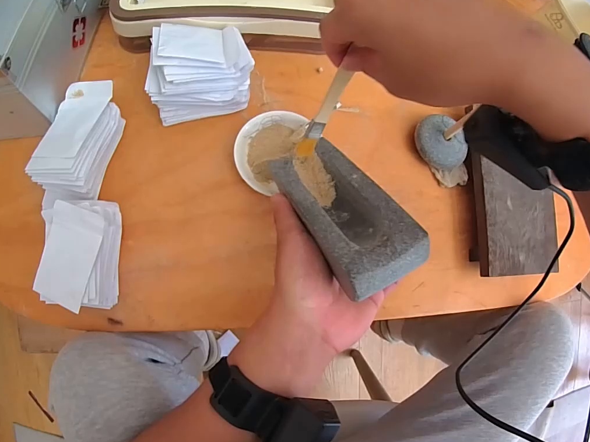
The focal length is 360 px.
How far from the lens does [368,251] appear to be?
221 mm

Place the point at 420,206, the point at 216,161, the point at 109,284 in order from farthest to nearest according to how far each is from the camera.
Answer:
the point at 420,206 → the point at 216,161 → the point at 109,284

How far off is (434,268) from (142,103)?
0.399m

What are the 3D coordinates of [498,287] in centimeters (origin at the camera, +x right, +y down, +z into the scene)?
(28.1, 8.6, 43.1)

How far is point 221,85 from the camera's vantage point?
343mm

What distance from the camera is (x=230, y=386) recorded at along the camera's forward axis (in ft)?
0.747

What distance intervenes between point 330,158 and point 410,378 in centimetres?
107.1

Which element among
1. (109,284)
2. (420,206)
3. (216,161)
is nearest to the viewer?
(109,284)

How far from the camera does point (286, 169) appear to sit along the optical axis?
12.44 inches

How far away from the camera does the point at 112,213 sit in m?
0.312

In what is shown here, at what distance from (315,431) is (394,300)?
229 millimetres

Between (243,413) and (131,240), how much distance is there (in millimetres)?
213

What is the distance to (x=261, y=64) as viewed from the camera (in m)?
0.408

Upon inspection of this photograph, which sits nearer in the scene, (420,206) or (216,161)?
(216,161)

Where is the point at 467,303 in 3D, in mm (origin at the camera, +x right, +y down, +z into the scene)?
(223, 103, 415)

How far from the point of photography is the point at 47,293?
28.0cm

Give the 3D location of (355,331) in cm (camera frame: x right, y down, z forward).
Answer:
(4.6, 8.4, 26.1)

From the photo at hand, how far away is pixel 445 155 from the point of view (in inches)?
16.15

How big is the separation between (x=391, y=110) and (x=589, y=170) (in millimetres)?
311

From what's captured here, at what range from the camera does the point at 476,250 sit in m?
0.415

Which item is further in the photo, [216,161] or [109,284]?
[216,161]

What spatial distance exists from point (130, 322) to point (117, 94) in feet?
0.859
